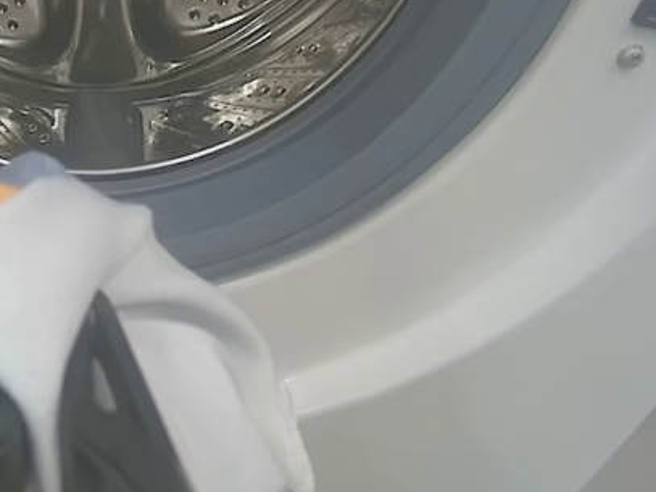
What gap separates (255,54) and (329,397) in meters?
0.346

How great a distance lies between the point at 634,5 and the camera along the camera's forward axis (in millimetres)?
309

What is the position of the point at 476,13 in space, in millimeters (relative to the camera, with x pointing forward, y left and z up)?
(302, -51, 82)

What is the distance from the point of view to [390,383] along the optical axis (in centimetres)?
37.8

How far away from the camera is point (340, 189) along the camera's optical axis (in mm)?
330

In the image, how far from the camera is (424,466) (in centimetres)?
42.3

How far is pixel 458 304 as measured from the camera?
373mm

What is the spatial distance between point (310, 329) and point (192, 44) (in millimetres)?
348

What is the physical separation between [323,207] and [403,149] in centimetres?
3.8

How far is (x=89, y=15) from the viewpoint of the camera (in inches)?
23.58

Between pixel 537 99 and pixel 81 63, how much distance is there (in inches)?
16.02

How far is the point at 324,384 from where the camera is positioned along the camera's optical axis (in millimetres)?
380

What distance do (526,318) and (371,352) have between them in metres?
0.063

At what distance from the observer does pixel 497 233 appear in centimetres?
36.0

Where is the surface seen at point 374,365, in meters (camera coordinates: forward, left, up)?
(0.379, -0.018, -0.052)

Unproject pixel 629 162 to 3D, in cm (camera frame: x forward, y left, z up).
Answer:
(34.9, -11.0, 3.3)

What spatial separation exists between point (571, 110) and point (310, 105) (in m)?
0.107

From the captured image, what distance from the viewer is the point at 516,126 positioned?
33.0cm
